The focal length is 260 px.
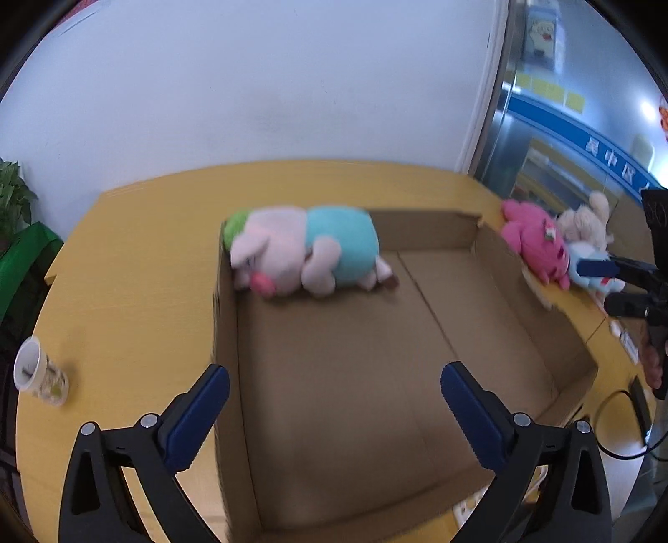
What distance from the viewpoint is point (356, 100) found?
2.036 feet

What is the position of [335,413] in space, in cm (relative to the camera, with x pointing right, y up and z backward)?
(0.2, -12.2, -23.3)

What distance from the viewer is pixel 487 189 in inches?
32.88

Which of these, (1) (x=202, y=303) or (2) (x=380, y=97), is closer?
(1) (x=202, y=303)

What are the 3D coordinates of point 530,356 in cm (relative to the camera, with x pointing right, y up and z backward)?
(30.4, -10.3, -30.4)

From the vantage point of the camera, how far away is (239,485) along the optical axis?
14.0 centimetres

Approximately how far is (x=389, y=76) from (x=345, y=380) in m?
0.830

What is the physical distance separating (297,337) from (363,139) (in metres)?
0.711

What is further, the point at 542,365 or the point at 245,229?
the point at 542,365

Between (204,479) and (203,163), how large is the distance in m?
0.765

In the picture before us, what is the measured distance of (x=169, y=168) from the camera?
58.7cm

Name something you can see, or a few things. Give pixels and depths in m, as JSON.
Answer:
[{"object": "pink plush", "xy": [535, 247], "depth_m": 0.435}, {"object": "cardboard box", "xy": [226, 343], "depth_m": 0.218}, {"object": "tabletop", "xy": [125, 293], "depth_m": 0.295}]

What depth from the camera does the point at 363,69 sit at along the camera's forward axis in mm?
546

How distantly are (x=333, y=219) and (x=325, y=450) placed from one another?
9.44 inches

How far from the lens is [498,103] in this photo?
662 millimetres

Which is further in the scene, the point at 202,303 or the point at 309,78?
the point at 309,78

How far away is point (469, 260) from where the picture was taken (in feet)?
1.451

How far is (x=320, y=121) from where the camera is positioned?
0.649 metres
